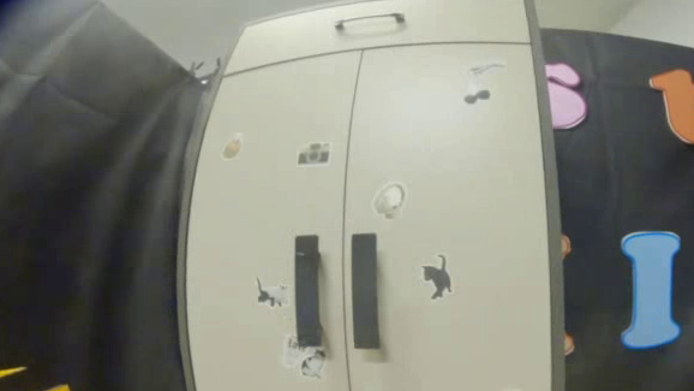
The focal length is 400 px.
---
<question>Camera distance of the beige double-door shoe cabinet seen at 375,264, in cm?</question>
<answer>52.0</answer>
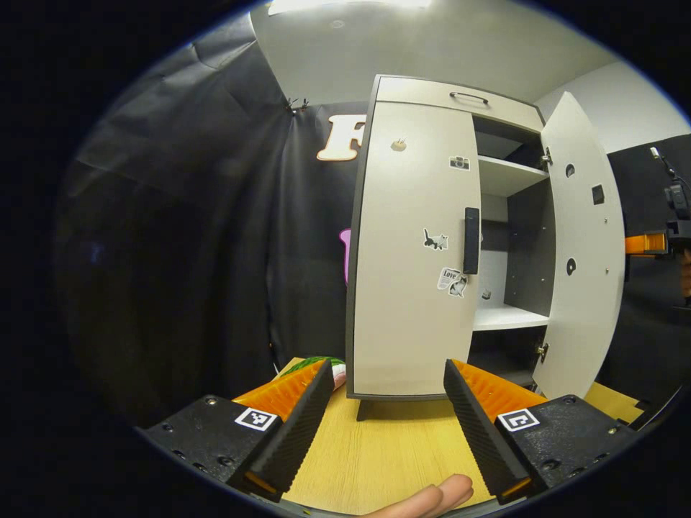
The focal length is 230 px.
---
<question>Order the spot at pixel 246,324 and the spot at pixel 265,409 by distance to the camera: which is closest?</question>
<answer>spot at pixel 265,409</answer>
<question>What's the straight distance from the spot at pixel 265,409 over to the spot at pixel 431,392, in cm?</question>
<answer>50.9</answer>
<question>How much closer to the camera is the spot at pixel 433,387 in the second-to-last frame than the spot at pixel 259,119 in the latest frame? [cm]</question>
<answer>19.0</answer>
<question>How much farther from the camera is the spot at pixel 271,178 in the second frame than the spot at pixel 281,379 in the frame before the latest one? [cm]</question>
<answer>34.2</answer>
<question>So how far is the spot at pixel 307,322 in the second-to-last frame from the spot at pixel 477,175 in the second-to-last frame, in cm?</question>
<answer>33.6</answer>
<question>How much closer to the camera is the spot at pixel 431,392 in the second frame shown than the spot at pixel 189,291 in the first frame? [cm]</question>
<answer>17.4</answer>
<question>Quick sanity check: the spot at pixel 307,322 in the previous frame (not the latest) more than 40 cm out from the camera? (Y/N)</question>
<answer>Y</answer>
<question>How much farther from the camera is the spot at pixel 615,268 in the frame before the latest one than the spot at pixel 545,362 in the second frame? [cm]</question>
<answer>29.8</answer>
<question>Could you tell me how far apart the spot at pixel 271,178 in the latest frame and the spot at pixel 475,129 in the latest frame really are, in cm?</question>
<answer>77.2</answer>
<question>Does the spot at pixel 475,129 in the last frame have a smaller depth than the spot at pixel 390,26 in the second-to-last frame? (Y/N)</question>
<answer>Y</answer>
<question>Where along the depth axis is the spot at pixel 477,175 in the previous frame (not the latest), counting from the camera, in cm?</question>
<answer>52.9</answer>
